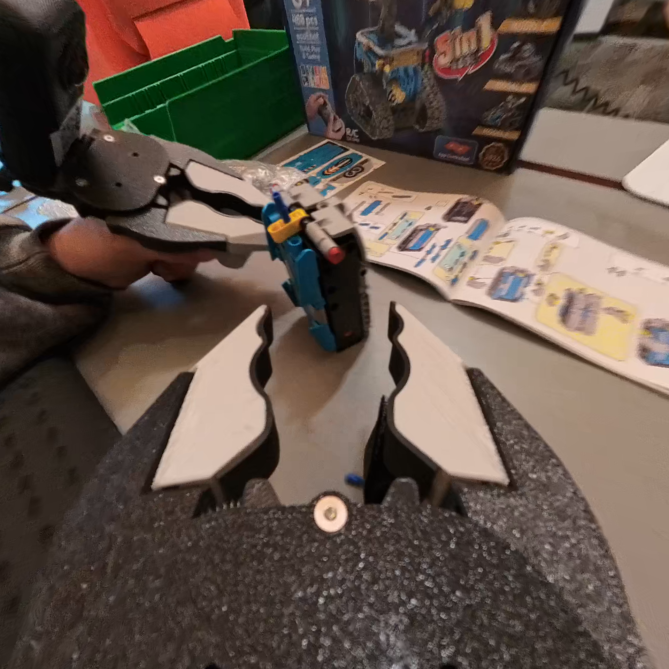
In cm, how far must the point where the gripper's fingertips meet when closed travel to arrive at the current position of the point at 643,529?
20.8

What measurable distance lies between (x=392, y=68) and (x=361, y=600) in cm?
45.9

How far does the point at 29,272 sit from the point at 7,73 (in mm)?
157

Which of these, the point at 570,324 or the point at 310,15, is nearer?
the point at 570,324

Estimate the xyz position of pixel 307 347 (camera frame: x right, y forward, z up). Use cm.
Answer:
(-2.4, 24.3, -1.1)

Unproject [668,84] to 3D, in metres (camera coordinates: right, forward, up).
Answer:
(2.165, 1.822, 1.620)

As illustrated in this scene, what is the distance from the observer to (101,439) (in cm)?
20.1

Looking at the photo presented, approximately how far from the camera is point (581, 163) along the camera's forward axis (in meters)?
0.34

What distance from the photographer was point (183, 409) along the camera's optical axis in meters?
0.08

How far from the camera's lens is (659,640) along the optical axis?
0.13m

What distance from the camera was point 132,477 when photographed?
0.201 feet

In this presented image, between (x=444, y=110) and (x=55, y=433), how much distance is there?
1.600 ft

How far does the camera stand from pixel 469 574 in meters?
0.04

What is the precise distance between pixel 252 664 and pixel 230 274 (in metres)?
0.31

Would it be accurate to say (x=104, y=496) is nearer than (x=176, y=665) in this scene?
No

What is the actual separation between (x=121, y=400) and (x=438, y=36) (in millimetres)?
458

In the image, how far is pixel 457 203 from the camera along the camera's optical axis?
0.979 ft

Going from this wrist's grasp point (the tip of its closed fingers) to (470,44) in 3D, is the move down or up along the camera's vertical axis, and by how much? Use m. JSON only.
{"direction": "up", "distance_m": 0.269}

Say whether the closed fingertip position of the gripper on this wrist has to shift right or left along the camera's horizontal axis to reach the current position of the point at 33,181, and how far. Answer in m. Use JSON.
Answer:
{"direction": "left", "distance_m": 0.186}

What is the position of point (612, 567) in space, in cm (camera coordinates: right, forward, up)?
(4.8, 4.9, -4.1)

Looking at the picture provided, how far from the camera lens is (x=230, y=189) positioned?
21.8 cm

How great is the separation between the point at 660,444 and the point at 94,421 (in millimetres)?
383

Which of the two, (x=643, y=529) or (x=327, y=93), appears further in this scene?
(x=327, y=93)

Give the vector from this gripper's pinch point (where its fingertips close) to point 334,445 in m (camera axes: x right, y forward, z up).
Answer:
(0.001, 0.043, -0.092)

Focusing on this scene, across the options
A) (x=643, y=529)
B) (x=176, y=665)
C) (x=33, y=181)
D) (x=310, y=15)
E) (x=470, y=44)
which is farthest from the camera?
(x=310, y=15)

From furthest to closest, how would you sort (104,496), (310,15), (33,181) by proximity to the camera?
(310,15), (33,181), (104,496)

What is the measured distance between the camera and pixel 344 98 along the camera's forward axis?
0.39 m
